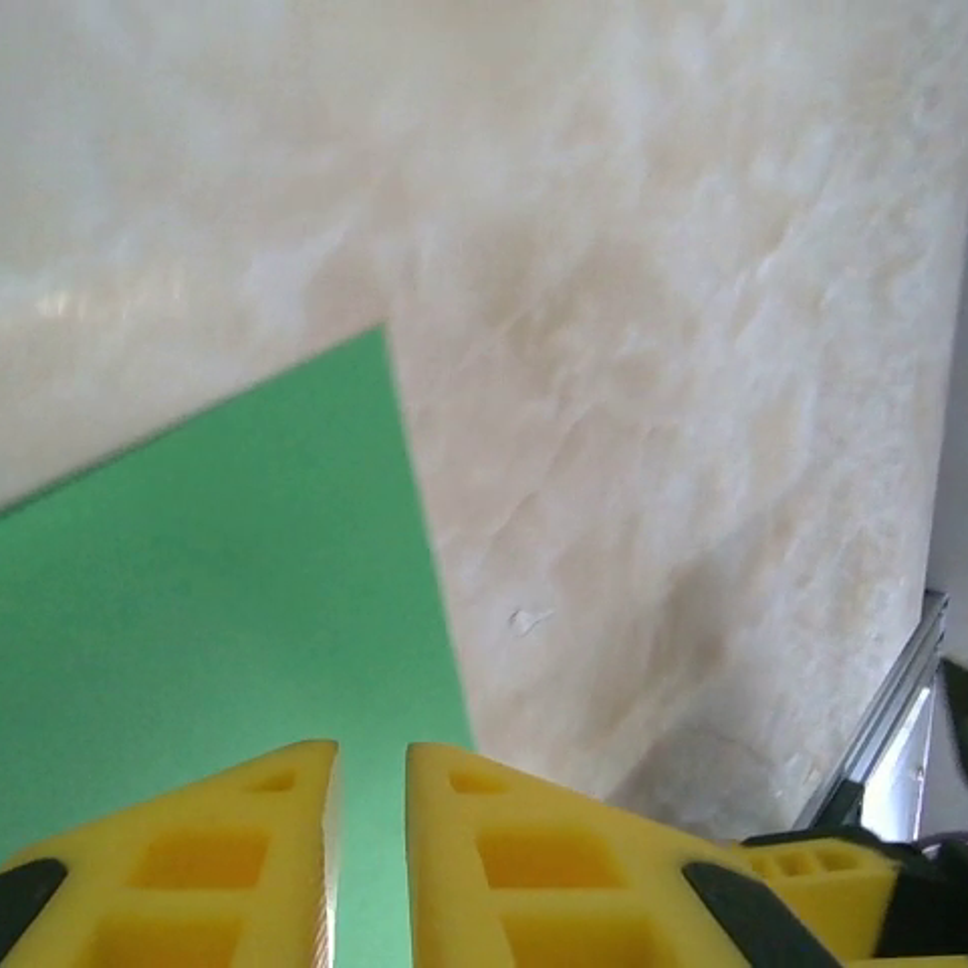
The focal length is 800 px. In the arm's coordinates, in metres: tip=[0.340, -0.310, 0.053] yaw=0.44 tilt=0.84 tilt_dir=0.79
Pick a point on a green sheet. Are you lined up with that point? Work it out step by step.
Green sheet: pixel (212, 599)
Spot straight below the gripper: (179, 676)
Offset right in the image ≈ 0.006 m
Offset up in the image ≈ 0.010 m
Image right, in the arm's axes = (cos(yaw), sin(yaw)) = (cos(0.44), sin(0.44)) = (0.905, 0.426)
Image up, in the arm's axes = (-sin(yaw), cos(yaw)) = (-0.426, 0.905)
Move = offset right × image right + offset up × image up = 0.006 × (0.905, 0.426) + 0.010 × (-0.426, 0.905) = (0.001, 0.012) m
New position = tip + move = (0.340, -0.310) + (0.001, 0.012) = (0.341, -0.298) m
Length of the move = √(0.001² + 0.012²) = 0.012 m
Lined up (within 0.02 m)? 0.012 < 0.02, so yes
